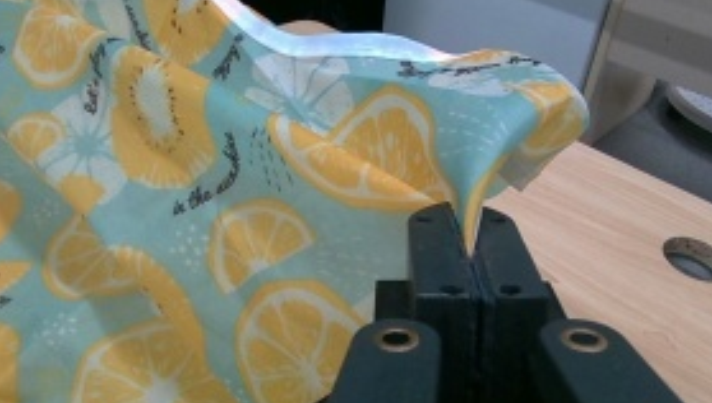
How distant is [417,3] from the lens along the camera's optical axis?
161.0 centimetres

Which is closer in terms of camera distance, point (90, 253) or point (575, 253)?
point (90, 253)

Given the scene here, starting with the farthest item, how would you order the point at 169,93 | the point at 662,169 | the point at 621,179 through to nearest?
1. the point at 662,169
2. the point at 621,179
3. the point at 169,93

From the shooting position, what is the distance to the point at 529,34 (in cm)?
145.2

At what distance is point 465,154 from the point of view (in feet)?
0.413

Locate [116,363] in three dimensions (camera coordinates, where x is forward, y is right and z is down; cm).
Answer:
(18.7, -7.8, 5.3)

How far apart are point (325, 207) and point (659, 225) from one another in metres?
0.359

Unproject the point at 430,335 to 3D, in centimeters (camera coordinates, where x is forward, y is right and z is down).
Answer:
(7.1, 1.0, 1.7)

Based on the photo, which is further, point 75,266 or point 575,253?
point 575,253

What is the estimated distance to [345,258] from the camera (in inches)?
6.35

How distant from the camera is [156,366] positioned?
0.614 ft

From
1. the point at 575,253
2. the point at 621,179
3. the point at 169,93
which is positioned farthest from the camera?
the point at 621,179

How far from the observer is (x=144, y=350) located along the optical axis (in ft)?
0.616

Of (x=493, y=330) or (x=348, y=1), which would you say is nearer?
(x=493, y=330)

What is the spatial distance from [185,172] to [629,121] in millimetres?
1831

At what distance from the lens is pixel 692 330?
0.335 m

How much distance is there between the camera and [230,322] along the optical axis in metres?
0.179

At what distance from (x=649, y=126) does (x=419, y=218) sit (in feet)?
6.170

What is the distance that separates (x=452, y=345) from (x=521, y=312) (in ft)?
0.036

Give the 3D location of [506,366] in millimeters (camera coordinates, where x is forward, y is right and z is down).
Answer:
(77, 21, 23)

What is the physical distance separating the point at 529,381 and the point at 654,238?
39.3 centimetres

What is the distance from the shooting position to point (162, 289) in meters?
0.188
